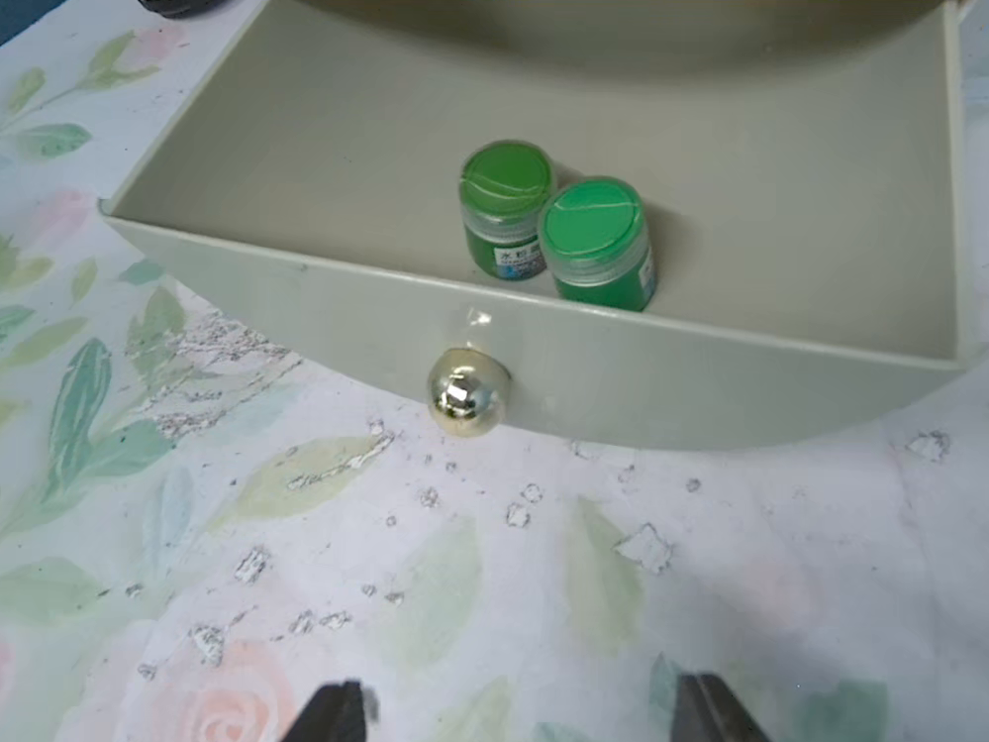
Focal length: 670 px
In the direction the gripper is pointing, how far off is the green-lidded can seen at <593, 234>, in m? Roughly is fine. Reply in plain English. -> Projected onto the approach axis, the distance from the fingertips to the green-lidded can seen at <593, 234> comes to 0.13 meters.
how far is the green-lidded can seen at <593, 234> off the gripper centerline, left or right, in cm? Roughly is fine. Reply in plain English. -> The lateral shift required before the jaws line up with the green-lidded can seen at <593, 234> is 3 centimeters right.
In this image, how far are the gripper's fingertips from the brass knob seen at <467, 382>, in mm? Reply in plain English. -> Straight-line range from the fingertips to the brass knob seen at <467, 382>: 88 millimeters.
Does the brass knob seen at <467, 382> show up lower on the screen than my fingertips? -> No.
